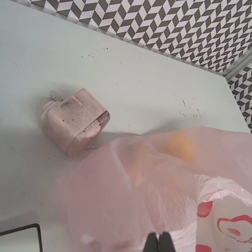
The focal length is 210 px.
The pinkish box near <75, 121> is it farther from camera than point <205, 3>?
No.
Point <102, 16> is it farther from camera than point <236, 42>?
No.
Point <41, 151> is it farther from camera than point <216, 89>?
No.
